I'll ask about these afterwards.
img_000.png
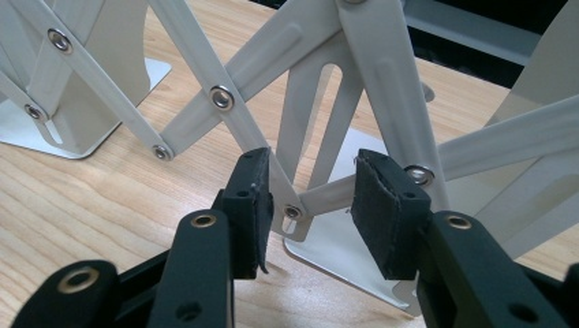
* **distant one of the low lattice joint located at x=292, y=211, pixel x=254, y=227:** the low lattice joint located at x=292, y=211
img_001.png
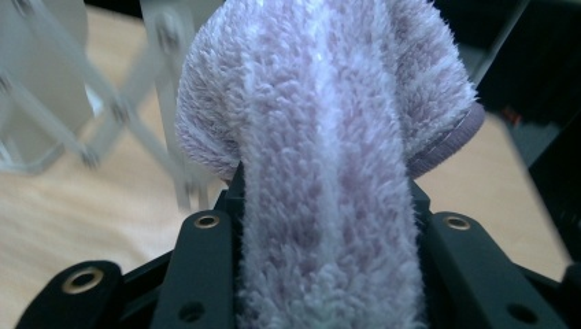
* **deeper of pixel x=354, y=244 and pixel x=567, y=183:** pixel x=567, y=183
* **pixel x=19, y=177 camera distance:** 24 centimeters
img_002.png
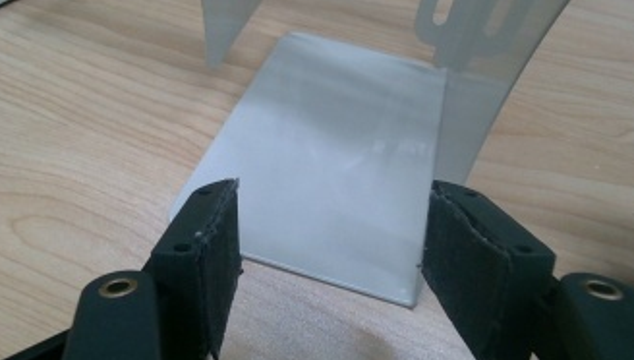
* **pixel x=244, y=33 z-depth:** 22 centimeters
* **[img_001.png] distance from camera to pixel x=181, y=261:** 6 centimeters
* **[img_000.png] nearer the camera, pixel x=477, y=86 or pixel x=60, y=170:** pixel x=60, y=170
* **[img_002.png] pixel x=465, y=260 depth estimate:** 8 centimeters
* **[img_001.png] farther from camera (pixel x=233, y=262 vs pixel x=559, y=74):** pixel x=559, y=74
